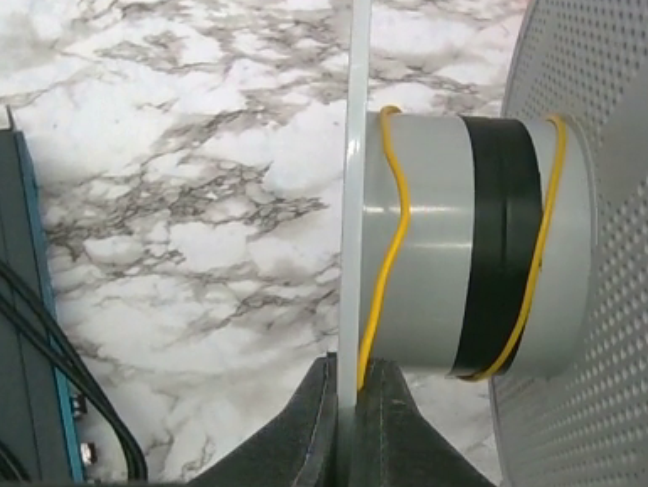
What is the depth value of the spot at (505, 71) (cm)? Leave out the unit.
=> 65.7
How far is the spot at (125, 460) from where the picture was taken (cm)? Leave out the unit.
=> 43.3
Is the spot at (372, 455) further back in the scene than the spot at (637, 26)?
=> no
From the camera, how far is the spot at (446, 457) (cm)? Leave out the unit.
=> 8.6
